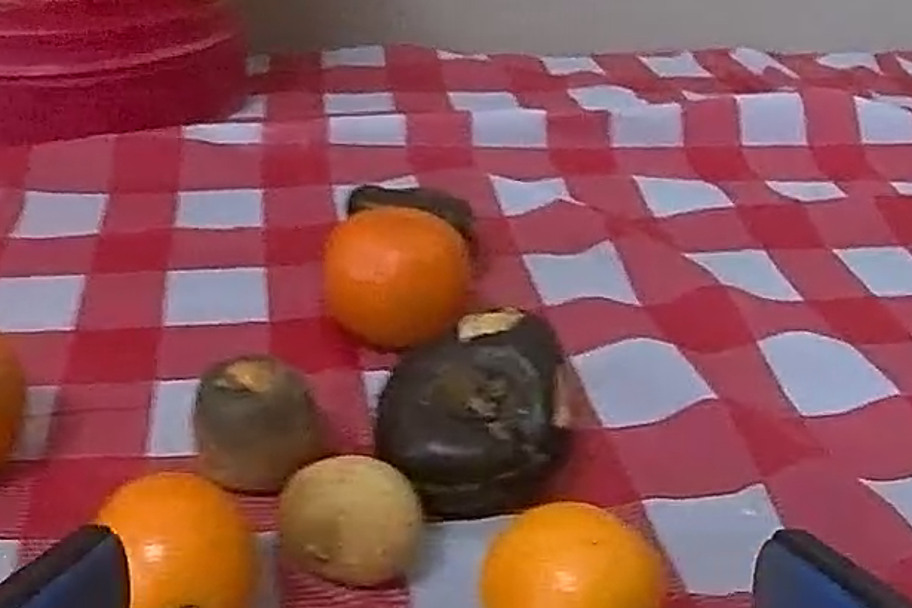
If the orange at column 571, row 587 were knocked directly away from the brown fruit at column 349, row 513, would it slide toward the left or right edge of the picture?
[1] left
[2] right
2
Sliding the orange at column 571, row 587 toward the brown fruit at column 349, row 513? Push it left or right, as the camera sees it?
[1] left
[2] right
1
